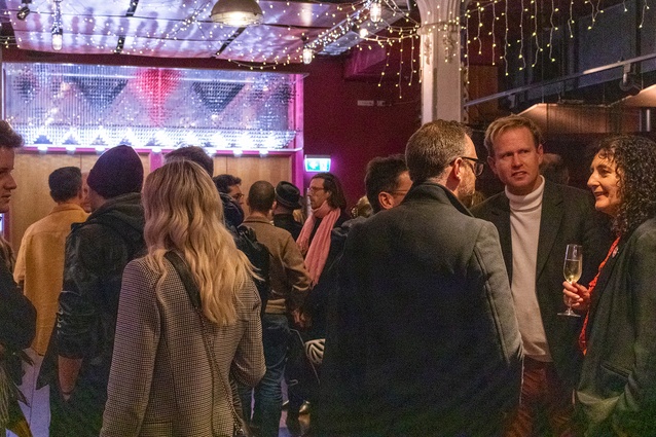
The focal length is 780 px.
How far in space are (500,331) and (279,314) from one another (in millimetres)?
2742

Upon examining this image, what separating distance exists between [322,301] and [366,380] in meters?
1.67

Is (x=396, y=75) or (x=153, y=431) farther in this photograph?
(x=396, y=75)

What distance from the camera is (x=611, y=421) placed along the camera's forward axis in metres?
2.50

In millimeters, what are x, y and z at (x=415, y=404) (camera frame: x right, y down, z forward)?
(255, 540, 2264)

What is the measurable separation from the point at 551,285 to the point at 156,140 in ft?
34.6

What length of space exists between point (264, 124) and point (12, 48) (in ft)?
13.5

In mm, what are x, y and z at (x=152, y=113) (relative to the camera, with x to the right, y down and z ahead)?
(-2862, -1712, 12742)

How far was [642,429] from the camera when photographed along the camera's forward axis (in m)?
2.47

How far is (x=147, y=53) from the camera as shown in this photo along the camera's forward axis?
475 inches

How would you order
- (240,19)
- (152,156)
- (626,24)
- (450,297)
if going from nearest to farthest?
(450,297), (240,19), (626,24), (152,156)

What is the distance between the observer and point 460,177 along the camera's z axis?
2.35 m

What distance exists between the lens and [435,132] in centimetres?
235

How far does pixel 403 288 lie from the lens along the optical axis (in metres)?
2.26

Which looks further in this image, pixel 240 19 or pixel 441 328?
pixel 240 19

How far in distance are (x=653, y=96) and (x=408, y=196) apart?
6.54 meters

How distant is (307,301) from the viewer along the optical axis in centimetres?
411

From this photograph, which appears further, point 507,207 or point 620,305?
point 507,207

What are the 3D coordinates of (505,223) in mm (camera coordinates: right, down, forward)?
(733, 21, 3225)

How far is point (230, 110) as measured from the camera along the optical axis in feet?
43.2

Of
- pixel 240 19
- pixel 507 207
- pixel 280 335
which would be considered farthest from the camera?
pixel 240 19

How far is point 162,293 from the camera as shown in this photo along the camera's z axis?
230 centimetres

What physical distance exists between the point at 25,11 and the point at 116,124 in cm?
416
